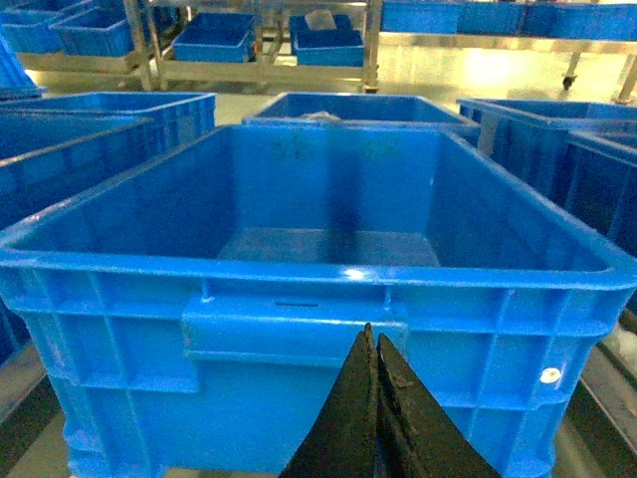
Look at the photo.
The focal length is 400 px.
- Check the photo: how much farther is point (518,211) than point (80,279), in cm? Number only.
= 10.5
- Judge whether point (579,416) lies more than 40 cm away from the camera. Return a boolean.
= false
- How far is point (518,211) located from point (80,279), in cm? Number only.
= 28.0
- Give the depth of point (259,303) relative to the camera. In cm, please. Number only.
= 18.3
